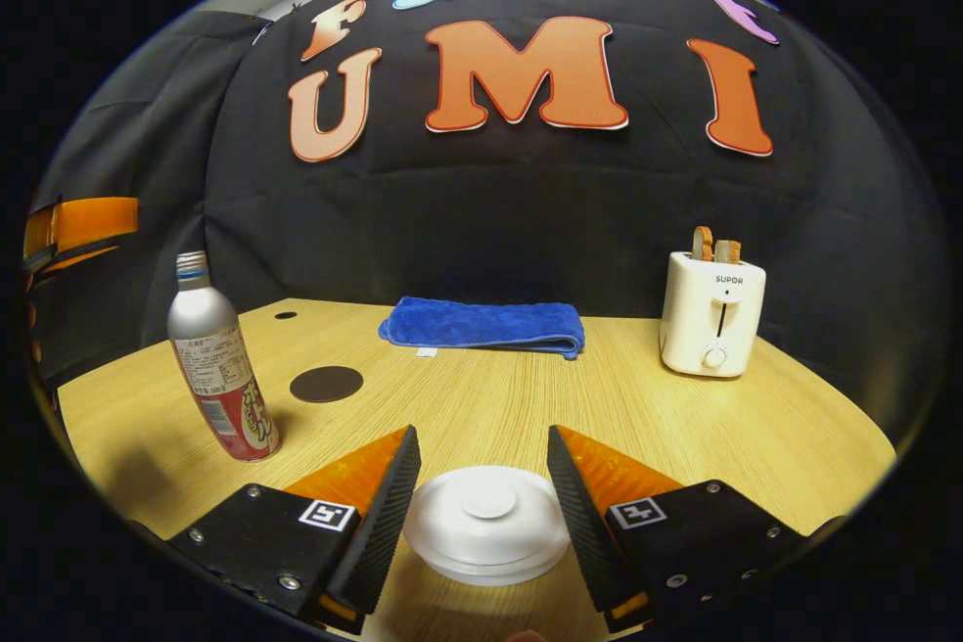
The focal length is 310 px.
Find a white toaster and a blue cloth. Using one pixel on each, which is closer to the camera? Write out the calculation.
White toaster: pixel (713, 296), depth ≈ 27.3 cm
Blue cloth: pixel (431, 322), depth ≈ 47.2 cm
Depths: 27.3 < 47.2
Closer to the camera: white toaster
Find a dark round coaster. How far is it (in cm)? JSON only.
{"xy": [326, 384], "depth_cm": 33.8}
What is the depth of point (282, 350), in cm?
42.2
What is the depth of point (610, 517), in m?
0.06
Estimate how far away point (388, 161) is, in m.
0.51
